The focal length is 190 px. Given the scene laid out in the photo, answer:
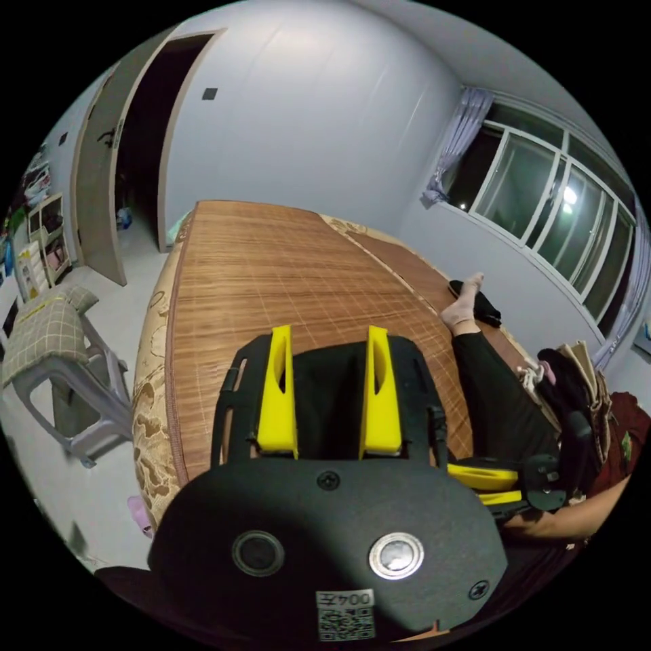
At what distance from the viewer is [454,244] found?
2.05 meters

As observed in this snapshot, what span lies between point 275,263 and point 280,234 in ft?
1.08

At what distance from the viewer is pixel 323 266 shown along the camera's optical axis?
71.5 cm

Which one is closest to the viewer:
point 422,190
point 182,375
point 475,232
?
point 182,375

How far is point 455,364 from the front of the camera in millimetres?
557

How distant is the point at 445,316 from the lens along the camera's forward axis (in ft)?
2.40

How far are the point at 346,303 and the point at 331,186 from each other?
2.05 metres

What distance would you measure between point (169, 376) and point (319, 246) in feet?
2.70

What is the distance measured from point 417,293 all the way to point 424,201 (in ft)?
8.11

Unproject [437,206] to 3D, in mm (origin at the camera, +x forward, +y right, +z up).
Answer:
(2123, 1569, 1787)

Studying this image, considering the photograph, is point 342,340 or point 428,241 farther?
point 428,241

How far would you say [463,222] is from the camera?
1882mm

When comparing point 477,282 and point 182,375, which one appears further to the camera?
point 477,282

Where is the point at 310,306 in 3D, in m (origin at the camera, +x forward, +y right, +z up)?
(0.510, -0.046, 0.069)

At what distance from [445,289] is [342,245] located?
0.76m

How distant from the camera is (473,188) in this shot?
1.72 meters

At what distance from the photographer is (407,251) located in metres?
1.57

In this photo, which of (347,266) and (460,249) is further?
(460,249)

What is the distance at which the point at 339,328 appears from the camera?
19.08 inches

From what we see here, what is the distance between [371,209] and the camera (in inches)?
89.77

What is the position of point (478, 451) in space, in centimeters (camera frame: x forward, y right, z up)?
(31.1, 35.8, -28.5)

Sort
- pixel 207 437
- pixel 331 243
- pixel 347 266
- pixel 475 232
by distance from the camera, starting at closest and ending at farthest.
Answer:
pixel 207 437, pixel 347 266, pixel 331 243, pixel 475 232

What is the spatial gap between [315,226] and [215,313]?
100.9 centimetres
